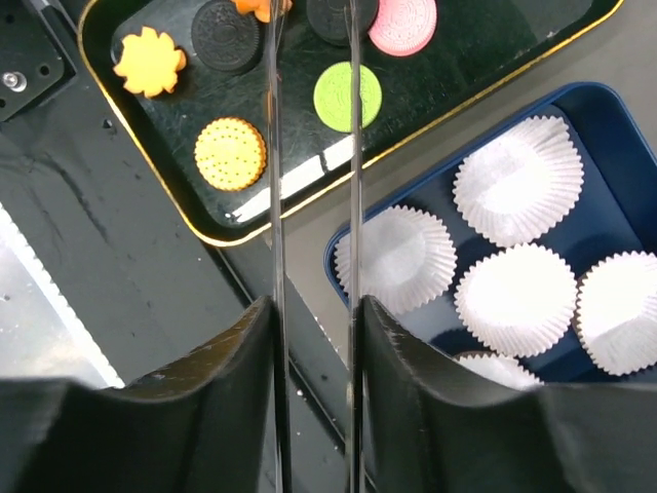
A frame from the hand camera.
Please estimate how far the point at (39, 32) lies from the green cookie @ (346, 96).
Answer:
215mm
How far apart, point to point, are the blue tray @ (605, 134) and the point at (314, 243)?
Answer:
194mm
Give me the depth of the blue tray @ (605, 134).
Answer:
237mm
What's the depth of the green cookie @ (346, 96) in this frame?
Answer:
263mm
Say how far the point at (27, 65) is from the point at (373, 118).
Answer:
243mm
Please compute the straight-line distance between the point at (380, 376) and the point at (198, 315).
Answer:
227mm
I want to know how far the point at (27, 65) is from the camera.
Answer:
277mm
